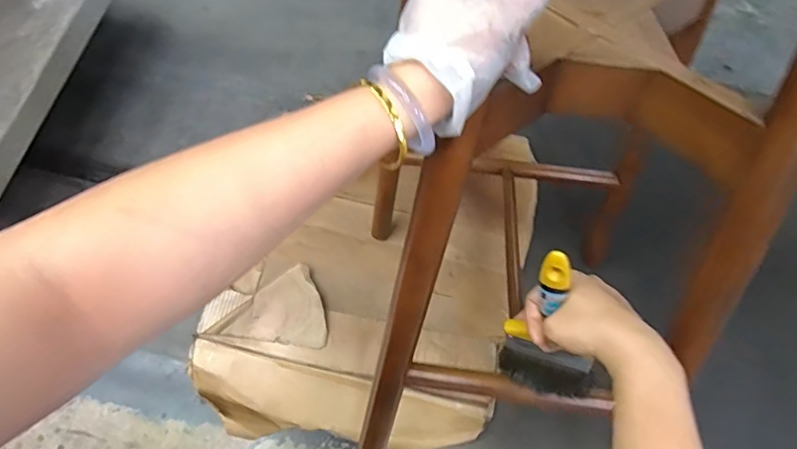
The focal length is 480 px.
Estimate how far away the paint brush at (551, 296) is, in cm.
47.4
